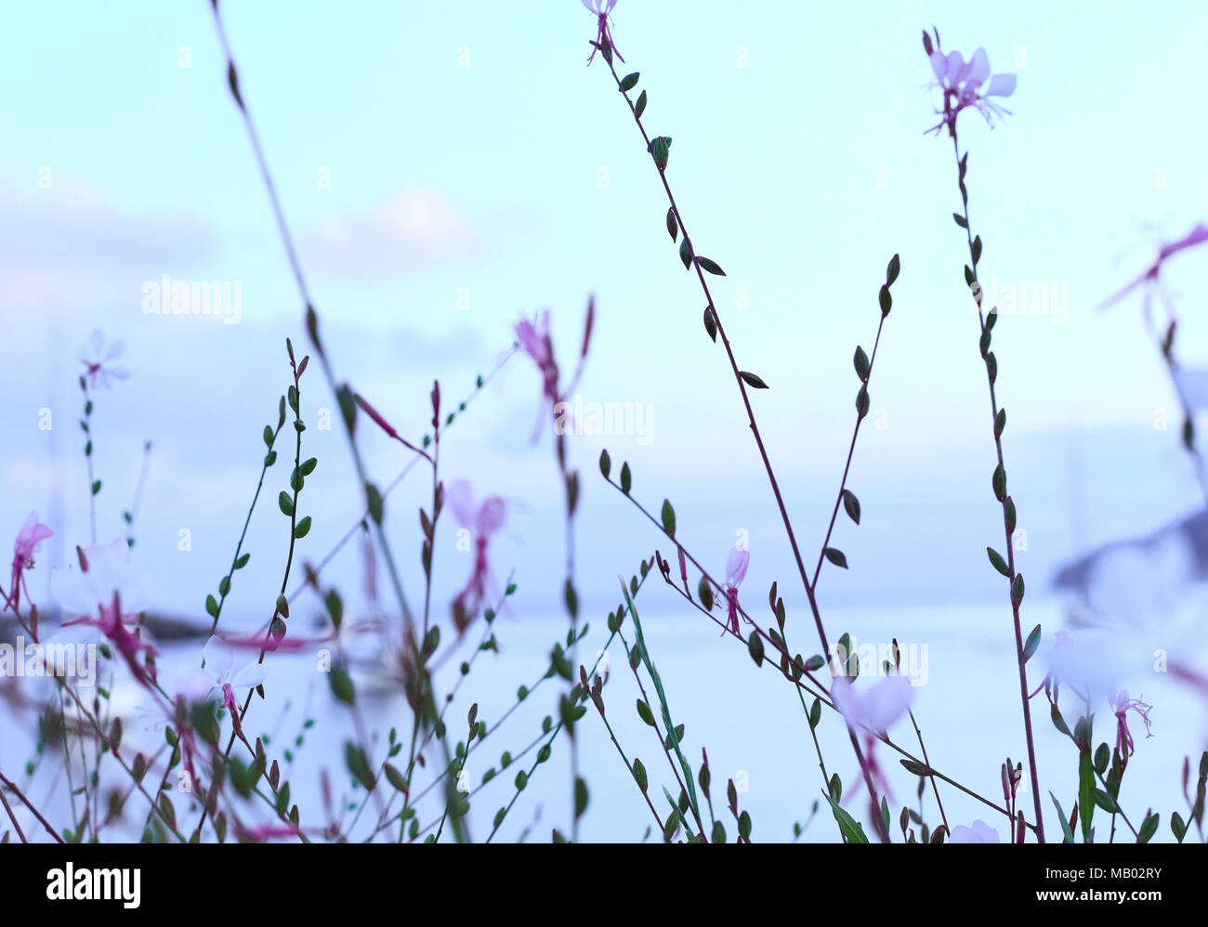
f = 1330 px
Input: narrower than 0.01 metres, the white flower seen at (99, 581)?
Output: No.
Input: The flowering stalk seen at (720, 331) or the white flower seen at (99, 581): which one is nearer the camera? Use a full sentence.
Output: Comparing the flowering stalk seen at (720, 331) and the white flower seen at (99, 581), the smaller distance from the camera belongs to the white flower.
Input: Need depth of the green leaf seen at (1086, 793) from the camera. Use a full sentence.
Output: The camera sees the green leaf seen at (1086, 793) at a depth of 0.480 metres.
